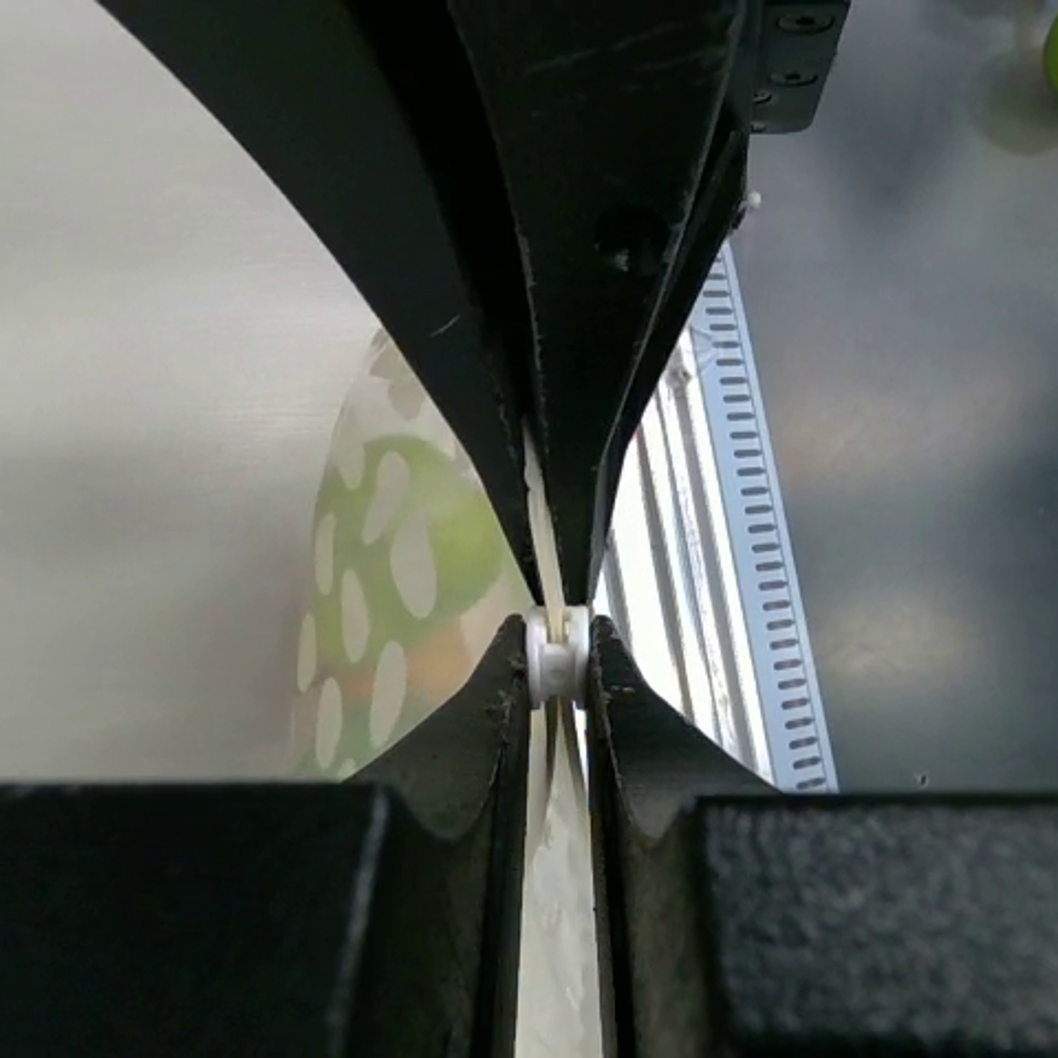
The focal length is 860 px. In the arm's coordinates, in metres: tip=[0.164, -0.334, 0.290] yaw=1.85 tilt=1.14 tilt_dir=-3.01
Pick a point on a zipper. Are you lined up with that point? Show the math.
Zipper: at (560, 660)
Spot straight below the gripper: (380, 706)
Offset right in the picture: about -0.006 m, ignoring height (the point only appears right of the landing spot because of the viewpoint)
Offset up in the picture: about -0.006 m, ignoring height (the point only appears above the landing spot because of the viewpoint)
Picture right, in the arm's axes = (cos(yaw), sin(yaw)) = (cos(1.85), sin(1.85)) = (-0.276, 0.961)
Picture up, in the arm's axes = (-sin(yaw), cos(yaw)) = (-0.961, -0.276)
Move = offset right * picture right + offset up * picture up = -0.006 * (-0.276, 0.961) + (-0.006) * (-0.961, -0.276) = (0.007, -0.004) m
New position = tip + move = (0.164, -0.334) + (0.007, -0.004) = (0.171, -0.338) m
Distance to move = sqrt(0.007^2 + (-0.004)^2) = 0.008 m
Lined up (within 0.02 m)? 0.008 < 0.02, so yes
